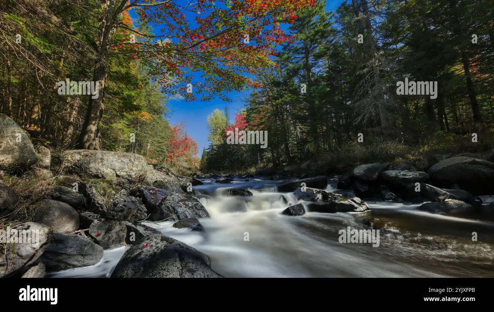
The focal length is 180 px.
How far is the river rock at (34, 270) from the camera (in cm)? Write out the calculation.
Endpoints: (22, 275), (45, 275)
Physical size ≈ 29.2 cm
Apparent size = 45 - 22 = 23 px
Depth = focal length × physical size / apparent size = 180 × 29.2 / 23 = 228.5 cm
